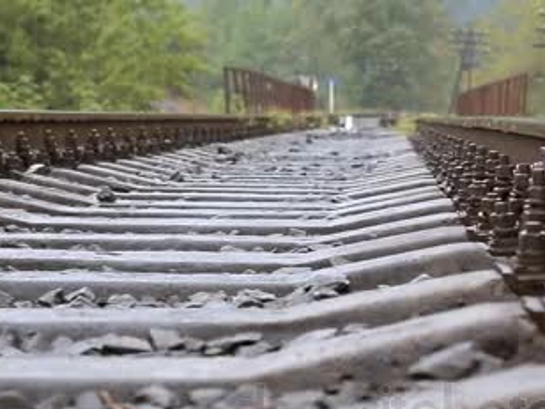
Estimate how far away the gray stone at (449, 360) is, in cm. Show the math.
Endpoints: (407, 374), (483, 354)
Actual size ≈ 15.5 cm
Size in pixels = √((483 − 407)² + (374 − 354)²) = 79 px
Focal length ≈ 1100 px
Depth = focal length × actual size / size in pixels = 1100 × 15.5 / 79 = 215.8 cm
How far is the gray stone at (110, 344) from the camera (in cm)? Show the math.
Endpoints: (68, 348), (153, 348)
Actual size ≈ 20.6 cm
Size in pixels = 153 − 68 = 85 px
Depth = focal length × actual size / size in pixels = 1100 × 20.6 / 85 = 266.6 cm
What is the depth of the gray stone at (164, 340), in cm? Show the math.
Endpoints: (149, 338), (184, 338)
Actual size ≈ 8.7 cm
Size in pixels = 184 − 149 = 35 px
Depth = focal length × actual size / size in pixels = 1100 × 8.7 / 35 = 273.4 cm
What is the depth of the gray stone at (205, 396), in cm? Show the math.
Endpoints: (188, 397), (227, 392)
Actual size ≈ 7.8 cm
Size in pixels = √((227 − 188)² + (397 − 392)²) = 39 px
Depth = focal length × actual size / size in pixels = 1100 × 7.8 / 39 = 220.0 cm
